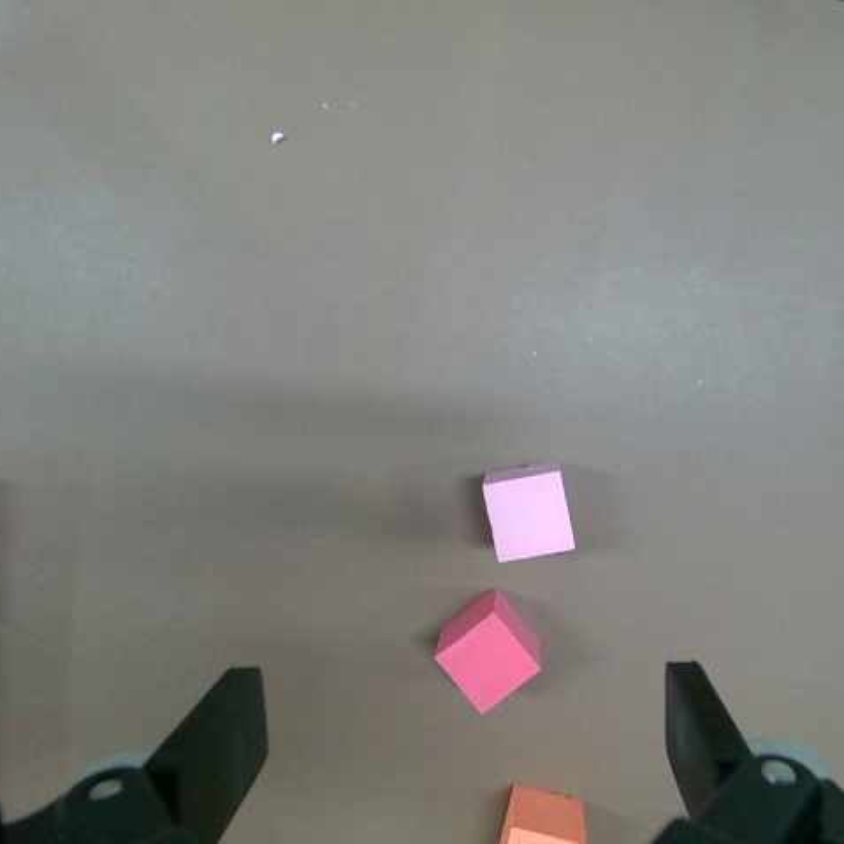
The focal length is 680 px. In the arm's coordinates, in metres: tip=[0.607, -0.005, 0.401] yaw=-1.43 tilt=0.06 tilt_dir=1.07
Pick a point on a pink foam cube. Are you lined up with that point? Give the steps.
Pink foam cube: pixel (526, 500)
Spot straight below the gripper: (517, 457)
Error right in the picture ≈ 0.009 m
Error up in the picture ≈ -0.025 m
Picture right, in the arm's axes = (cos(yaw), sin(yaw)) = (cos(-1.43), sin(-1.43)) = (0.140, -0.990)
Picture up, in the arm's axes = (-sin(yaw), cos(yaw)) = (0.990, 0.140)
Move = error right × picture right + error up × picture up = 0.009 × (0.140, -0.990) + (-0.025) × (0.990, 0.140) = (-0.023, -0.012) m
New position = tip + move = (0.607, -0.005) + (-0.023, -0.012) = (0.584, -0.017) m
Length of the move = √((-0.023)² + (-0.012)²) = 0.026 m
Lined up (within 0.02 m)? 0.026 ≥ 0.02, so no
